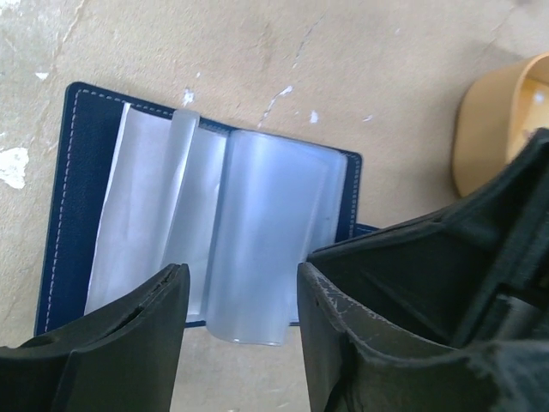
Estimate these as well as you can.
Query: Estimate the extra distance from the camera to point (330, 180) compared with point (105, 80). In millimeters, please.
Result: 37 mm
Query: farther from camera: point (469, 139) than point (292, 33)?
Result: yes
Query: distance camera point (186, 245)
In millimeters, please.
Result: 182 mm
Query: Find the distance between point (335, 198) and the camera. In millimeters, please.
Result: 207 mm
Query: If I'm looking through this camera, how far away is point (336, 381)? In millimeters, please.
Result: 78 mm
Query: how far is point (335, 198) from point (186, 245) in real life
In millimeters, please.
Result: 85 mm
